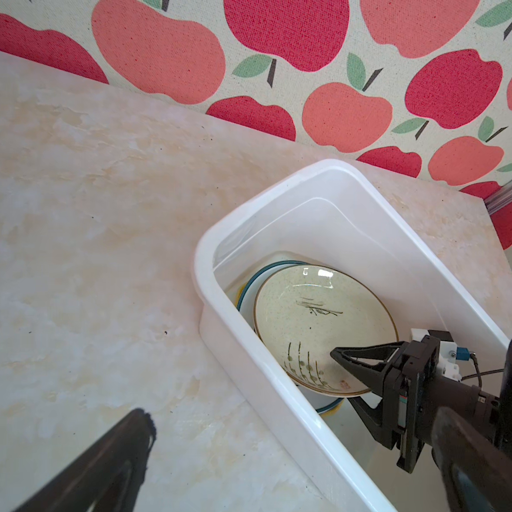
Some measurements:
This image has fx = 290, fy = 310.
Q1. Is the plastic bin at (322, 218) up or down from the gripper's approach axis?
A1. Down.

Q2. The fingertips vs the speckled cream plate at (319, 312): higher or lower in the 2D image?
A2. Lower.

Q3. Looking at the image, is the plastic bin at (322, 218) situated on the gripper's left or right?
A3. Right.

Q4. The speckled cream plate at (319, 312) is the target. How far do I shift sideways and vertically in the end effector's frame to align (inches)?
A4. 1.6 inches right / 5.7 inches down.

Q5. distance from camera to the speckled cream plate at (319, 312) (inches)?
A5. ~15.0 inches.

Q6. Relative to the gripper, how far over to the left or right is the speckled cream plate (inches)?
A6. 1.6 inches right.

